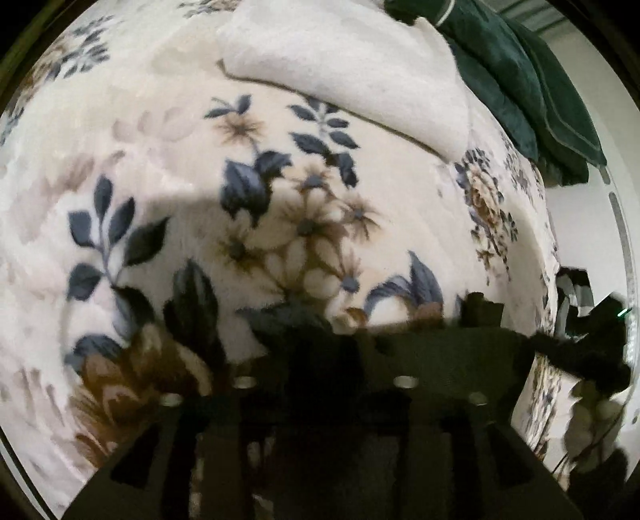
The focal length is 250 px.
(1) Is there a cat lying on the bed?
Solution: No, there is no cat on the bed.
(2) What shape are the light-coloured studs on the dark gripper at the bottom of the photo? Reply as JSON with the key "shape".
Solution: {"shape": "round"}
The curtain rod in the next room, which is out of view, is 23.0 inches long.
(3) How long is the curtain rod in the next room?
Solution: The curtain rod in the next room is 23.0 inches long.
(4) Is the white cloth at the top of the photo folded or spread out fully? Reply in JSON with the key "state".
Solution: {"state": "folded"}
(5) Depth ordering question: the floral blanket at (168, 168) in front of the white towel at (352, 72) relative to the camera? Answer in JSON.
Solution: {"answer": true}
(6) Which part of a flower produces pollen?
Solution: The anther, part of the stamen
